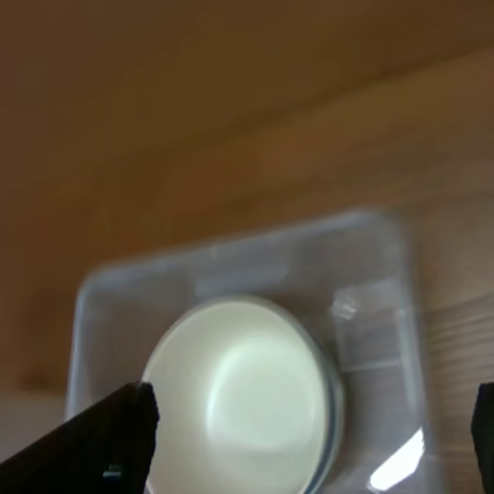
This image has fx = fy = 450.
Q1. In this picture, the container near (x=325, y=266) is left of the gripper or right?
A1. Right

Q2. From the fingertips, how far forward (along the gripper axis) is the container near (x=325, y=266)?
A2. 315 mm

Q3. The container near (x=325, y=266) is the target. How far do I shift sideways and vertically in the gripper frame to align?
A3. Right 16 mm, down 128 mm

